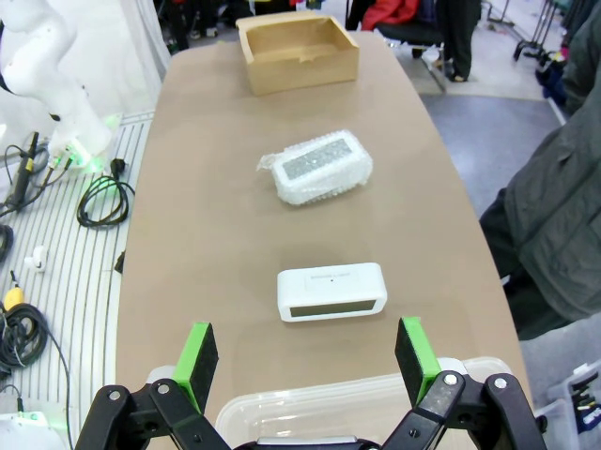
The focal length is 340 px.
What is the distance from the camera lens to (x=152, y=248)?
0.525 m

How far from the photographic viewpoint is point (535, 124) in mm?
1999

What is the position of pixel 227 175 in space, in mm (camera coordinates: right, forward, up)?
(-131, 596, 102)

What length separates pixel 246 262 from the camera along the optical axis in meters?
0.508

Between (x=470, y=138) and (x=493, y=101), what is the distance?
21.84 inches

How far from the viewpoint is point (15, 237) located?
0.706 meters

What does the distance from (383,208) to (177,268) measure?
0.343m

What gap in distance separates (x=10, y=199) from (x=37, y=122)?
148.0cm

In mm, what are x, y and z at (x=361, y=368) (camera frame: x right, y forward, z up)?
(79, 423, -179)

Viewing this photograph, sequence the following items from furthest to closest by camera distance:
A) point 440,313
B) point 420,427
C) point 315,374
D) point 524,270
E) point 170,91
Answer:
1. point 170,91
2. point 524,270
3. point 440,313
4. point 315,374
5. point 420,427

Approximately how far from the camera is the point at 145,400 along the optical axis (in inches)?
3.55

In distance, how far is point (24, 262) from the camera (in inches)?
23.89

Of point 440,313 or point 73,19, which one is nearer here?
point 440,313

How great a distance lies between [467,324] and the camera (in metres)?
0.444

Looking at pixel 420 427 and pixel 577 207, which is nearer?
pixel 420 427

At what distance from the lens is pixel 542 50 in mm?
2401

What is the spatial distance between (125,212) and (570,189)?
91.4 centimetres

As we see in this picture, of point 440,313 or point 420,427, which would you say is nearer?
point 420,427

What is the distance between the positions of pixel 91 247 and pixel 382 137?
0.676 meters

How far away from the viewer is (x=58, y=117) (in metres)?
0.687

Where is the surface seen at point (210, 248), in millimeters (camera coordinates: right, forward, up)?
(-141, 522, -25)

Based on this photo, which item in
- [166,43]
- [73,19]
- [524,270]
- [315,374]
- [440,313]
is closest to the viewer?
[315,374]

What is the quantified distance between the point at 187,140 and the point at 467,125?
1.909 metres
